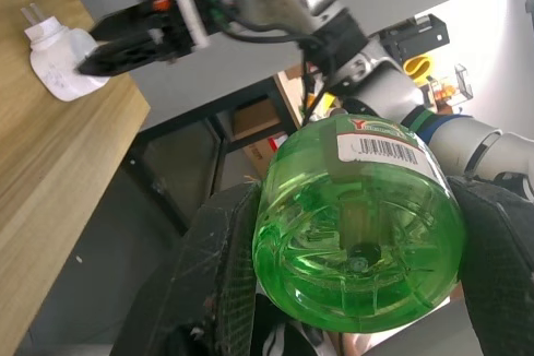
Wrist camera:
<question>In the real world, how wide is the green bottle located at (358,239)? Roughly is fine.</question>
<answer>around 4 cm</answer>
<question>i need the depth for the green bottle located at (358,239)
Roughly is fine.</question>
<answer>around 8 cm</answer>
